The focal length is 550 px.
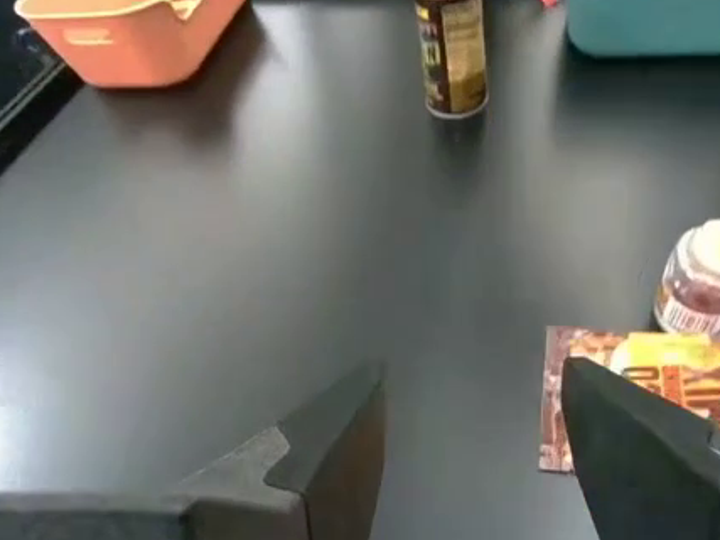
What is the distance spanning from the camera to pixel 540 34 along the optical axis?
1.537 feet

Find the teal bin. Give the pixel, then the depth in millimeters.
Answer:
(692, 9), 370 millimeters

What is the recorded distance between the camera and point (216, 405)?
0.31 m

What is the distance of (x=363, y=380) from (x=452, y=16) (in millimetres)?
333

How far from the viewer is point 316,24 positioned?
1.817 ft

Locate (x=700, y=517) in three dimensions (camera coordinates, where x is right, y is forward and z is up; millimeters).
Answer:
(38, 56, -28)

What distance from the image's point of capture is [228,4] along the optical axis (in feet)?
1.87

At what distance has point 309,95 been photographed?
48.2 centimetres

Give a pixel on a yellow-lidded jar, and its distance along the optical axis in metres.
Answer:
(449,43), 0.377 metres

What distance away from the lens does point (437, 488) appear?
256 millimetres

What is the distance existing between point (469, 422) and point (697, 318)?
125mm

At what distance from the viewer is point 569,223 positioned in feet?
1.10

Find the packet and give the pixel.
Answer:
(692, 395)

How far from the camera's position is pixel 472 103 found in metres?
0.42

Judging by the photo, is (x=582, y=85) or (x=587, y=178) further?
(x=582, y=85)

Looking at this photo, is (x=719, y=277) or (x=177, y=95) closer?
(x=719, y=277)

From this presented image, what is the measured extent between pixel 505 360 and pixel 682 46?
0.30 m

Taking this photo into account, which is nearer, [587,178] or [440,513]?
[440,513]

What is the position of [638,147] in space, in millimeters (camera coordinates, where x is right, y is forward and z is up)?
(194, 363, 86)

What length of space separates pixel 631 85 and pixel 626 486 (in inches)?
16.19
